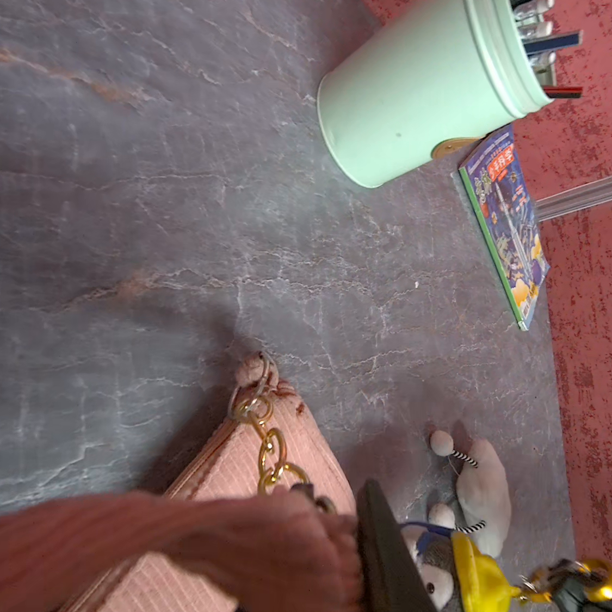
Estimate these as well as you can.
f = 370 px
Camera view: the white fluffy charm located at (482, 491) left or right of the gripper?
Right

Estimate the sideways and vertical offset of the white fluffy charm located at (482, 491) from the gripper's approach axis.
13.9 centimetres to the right, then 22.8 centimetres down

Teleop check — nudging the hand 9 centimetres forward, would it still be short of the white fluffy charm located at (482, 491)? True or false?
True

